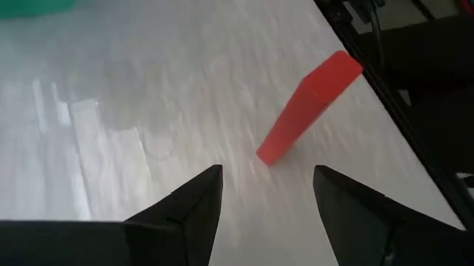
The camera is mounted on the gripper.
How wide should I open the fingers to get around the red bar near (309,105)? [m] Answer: 0.014 m
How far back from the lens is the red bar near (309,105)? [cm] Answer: 9.9 cm
